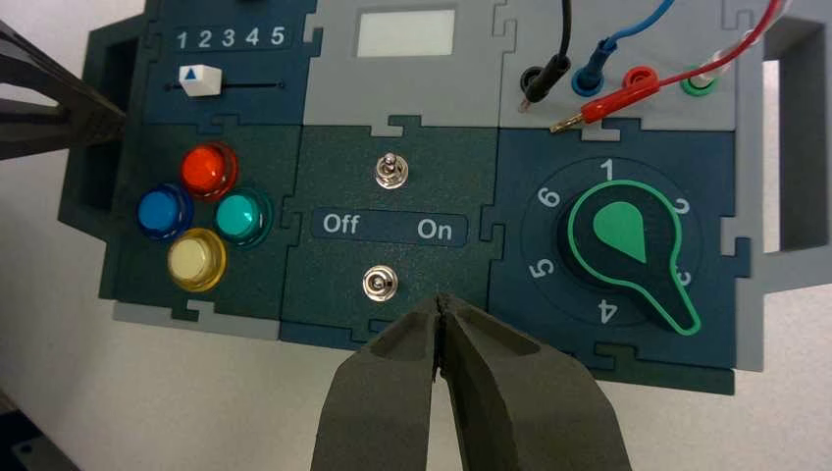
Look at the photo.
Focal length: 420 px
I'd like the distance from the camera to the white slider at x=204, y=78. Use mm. 214 mm
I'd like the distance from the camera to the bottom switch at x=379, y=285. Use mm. 196 mm
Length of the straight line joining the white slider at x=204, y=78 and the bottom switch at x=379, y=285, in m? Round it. 0.14 m
